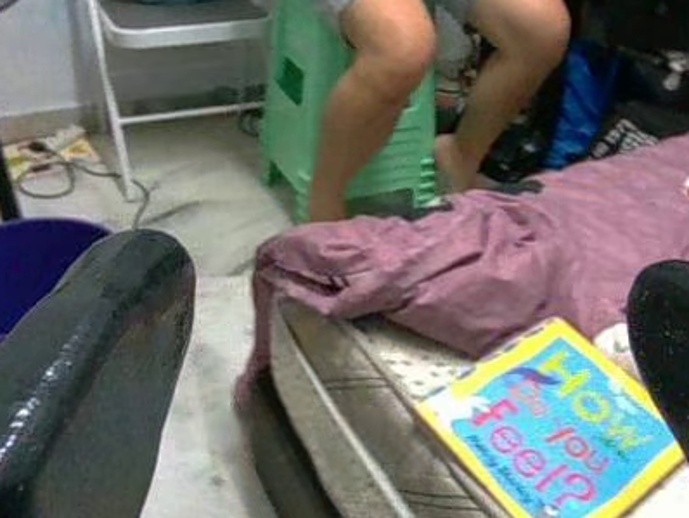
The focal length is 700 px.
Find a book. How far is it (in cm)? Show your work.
Position in the image: (563, 435)
Edges: (490, 355), (627, 509)
Span in pixels = √((627 − 490)² + (509 − 355)²) = 206 px
Physical span ≈ 16.7 cm
Distance from the camera = focal length × physical span ÷ span in pixels = 700 × 16.7 ÷ 206 = 56.7 cm
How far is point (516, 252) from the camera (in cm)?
68.7
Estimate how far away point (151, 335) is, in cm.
8.3
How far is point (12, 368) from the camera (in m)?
0.065
